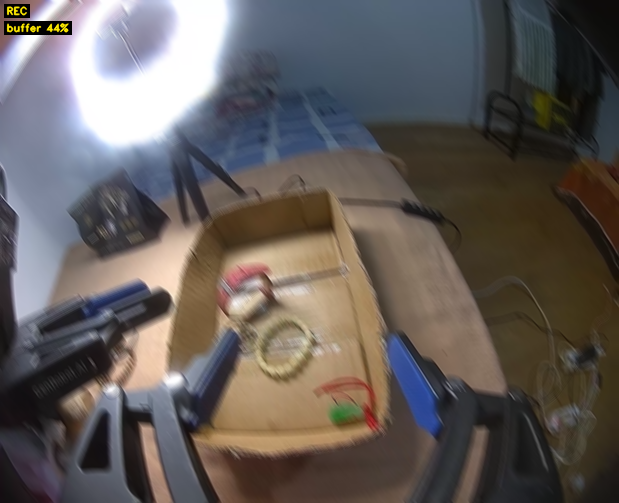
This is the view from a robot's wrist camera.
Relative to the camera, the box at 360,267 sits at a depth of 20.2 cm.
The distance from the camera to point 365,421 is 16.5 cm.
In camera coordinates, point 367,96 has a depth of 125.0 cm.
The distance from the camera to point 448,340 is 20.7 cm.
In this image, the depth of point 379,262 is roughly 28.0 cm.
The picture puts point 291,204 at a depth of 29.1 cm.
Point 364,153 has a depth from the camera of 46.0 cm.
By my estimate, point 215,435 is 16.6 cm from the camera.
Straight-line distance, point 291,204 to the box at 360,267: 13.7 cm.
